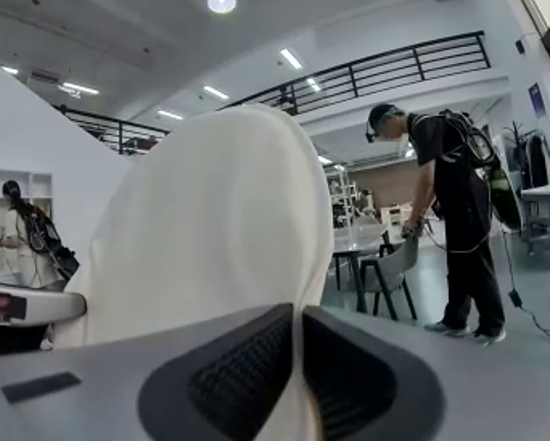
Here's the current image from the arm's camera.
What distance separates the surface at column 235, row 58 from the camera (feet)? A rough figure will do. 16 feet
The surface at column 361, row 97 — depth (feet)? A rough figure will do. 12 feet
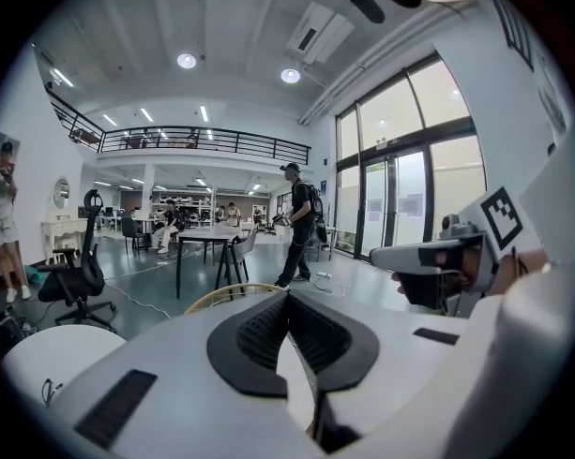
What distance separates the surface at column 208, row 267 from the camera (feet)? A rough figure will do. 7 feet
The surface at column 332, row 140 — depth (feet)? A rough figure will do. 12 feet
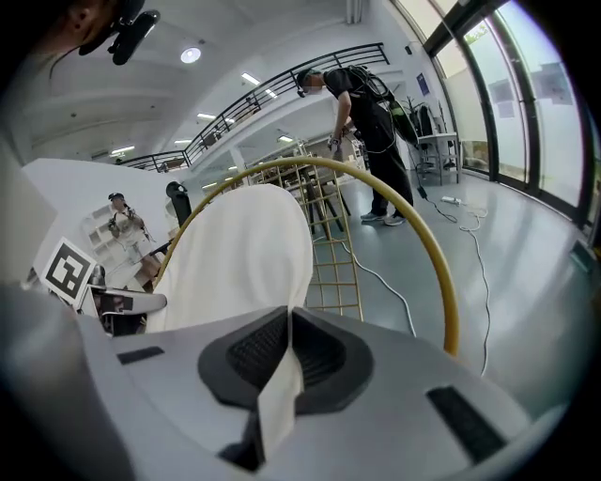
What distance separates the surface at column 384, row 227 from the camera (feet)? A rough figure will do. 4 feet
